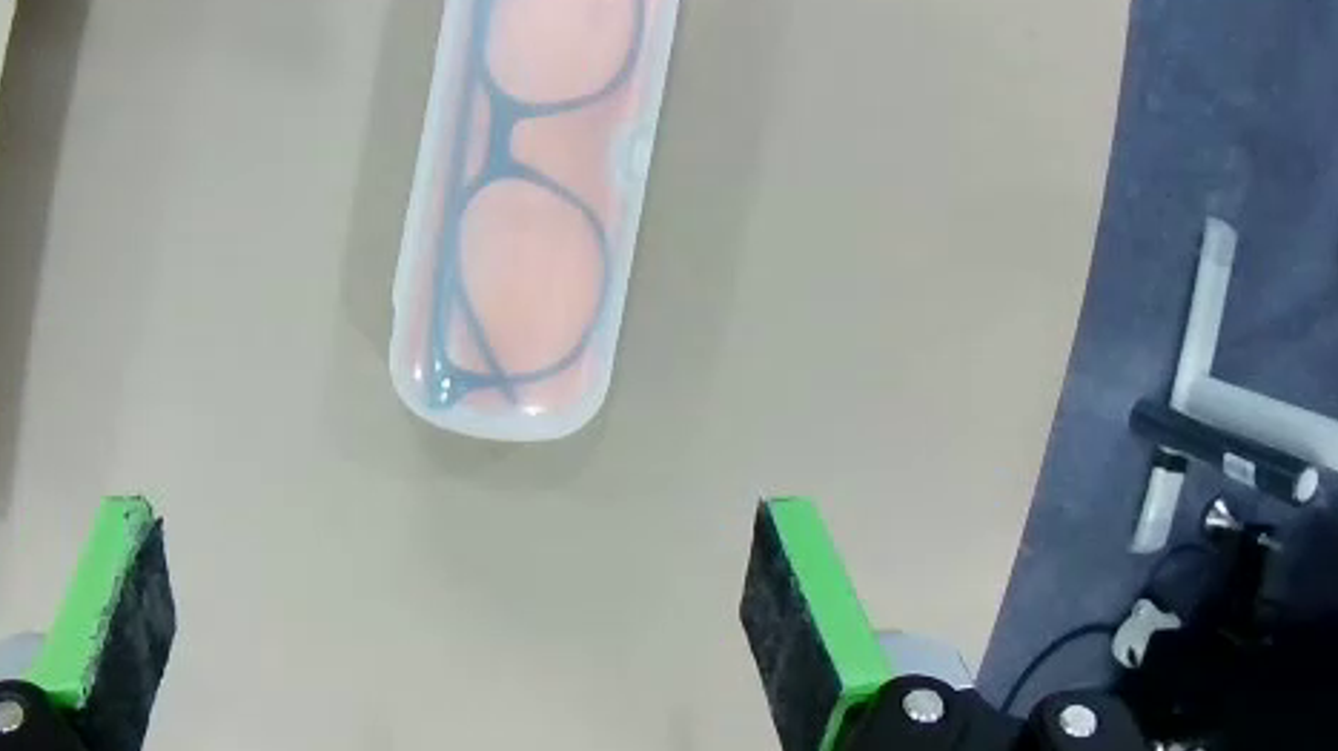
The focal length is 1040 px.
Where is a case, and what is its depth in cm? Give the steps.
Location: (542, 133)
Endpoints: (425, 116), (650, 157)
Size in pixels = √((650 − 425)² + (157 − 116)²) = 229 px
Physical size ≈ 6.5 cm
Distance = focal length × physical size ÷ size in pixels = 1040 × 6.5 ÷ 229 = 29.5 cm
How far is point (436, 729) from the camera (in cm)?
30.7
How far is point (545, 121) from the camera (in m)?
0.29
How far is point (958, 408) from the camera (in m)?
0.32
